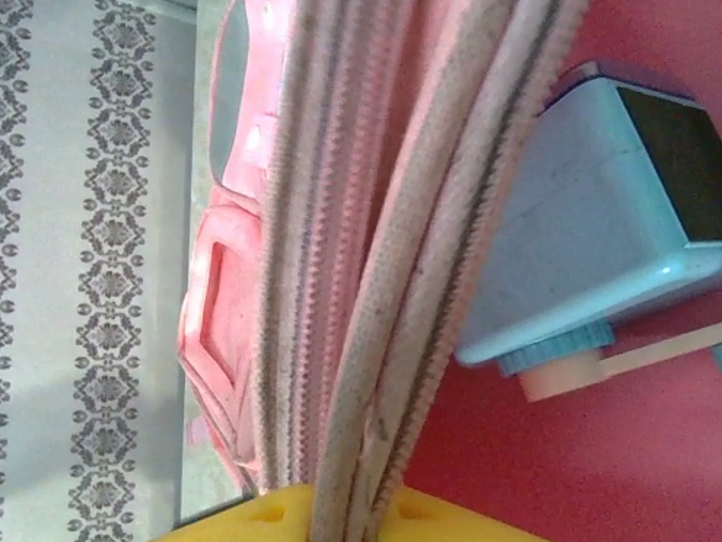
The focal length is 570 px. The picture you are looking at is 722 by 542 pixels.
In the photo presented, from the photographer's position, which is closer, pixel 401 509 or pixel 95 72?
pixel 401 509

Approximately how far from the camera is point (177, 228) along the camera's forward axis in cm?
69.6

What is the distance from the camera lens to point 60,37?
0.637m

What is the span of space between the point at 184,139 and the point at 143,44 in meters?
0.122

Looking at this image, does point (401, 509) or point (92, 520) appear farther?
point (92, 520)

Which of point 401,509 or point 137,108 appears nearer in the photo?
point 401,509

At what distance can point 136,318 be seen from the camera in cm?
65.9

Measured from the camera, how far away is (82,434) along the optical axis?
61.4 centimetres

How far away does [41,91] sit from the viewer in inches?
24.48

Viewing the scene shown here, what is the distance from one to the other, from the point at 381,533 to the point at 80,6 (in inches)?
29.47

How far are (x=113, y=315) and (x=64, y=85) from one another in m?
0.267

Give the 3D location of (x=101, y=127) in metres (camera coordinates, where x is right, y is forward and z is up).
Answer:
(-0.303, 0.655, 0.167)

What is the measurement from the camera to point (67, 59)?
641mm

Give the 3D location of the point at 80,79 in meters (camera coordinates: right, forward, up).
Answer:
(-0.323, 0.647, 0.221)

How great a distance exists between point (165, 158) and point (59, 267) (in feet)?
0.596

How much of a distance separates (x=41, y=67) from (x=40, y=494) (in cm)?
46.8

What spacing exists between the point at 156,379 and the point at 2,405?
16.1 cm

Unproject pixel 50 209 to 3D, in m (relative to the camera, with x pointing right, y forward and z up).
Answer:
(-0.344, 0.617, 0.069)

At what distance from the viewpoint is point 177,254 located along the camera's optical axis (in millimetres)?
693

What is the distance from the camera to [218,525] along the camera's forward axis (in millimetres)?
73

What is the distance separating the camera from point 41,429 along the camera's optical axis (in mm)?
591
